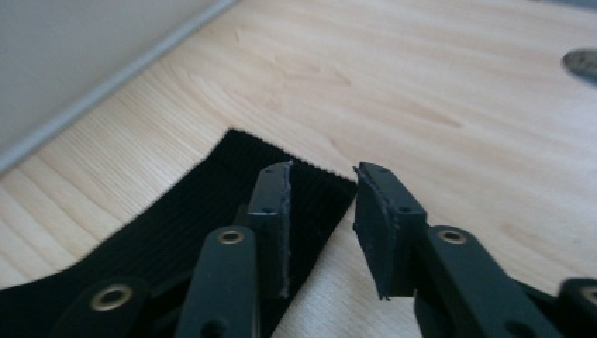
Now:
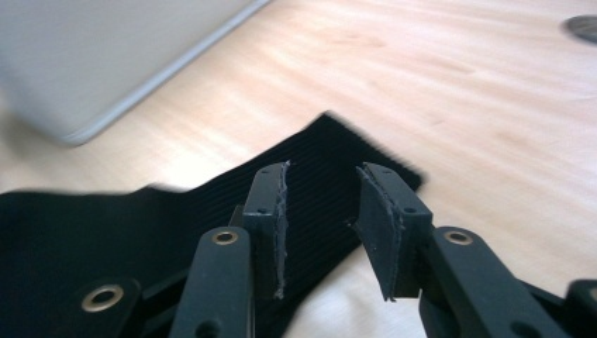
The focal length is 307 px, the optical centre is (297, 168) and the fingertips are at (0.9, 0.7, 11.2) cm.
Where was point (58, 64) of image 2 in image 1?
out of view
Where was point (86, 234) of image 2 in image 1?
out of view
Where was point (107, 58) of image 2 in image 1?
out of view
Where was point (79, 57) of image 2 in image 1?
out of view
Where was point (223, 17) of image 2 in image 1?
[146, 40]
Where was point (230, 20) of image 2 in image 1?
[157, 44]
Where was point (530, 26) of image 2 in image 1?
[525, 60]
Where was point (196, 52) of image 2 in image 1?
[107, 89]
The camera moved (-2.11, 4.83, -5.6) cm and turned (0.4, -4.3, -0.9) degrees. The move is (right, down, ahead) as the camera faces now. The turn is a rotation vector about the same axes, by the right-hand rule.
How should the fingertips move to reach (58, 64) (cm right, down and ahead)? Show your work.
Match in image 1: out of view, so can't triangulate
Depth ≈ 18.1 cm
Right of the camera ≈ -14.3 cm
Down from the camera ≈ -6.2 cm
From the fingertips = (right, down, depth) - fingertips = (-14.3, -6.2, 18.1) - (0.9, 0.7, 11.2) = (-15.2, -6.9, 6.9) cm
Between the fingers? no
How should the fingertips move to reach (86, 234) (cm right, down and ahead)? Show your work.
Match in image 1: out of view, so can't triangulate
Depth ≈ 16.3 cm
Right of the camera = (x - centre x) · depth / focal length = (86 - 297) · 16.3 / 307 = -11.2 cm
Down from the camera = (y - centre y) · depth / focal length = (234 - 168) · 16.3 / 307 = 3.5 cm
From the fingertips = (right, down, depth) - fingertips = (-11.2, 3.5, 16.3) - (0.9, 0.7, 11.2) = (-12.1, 2.8, 5.1) cm
Between the fingers? no
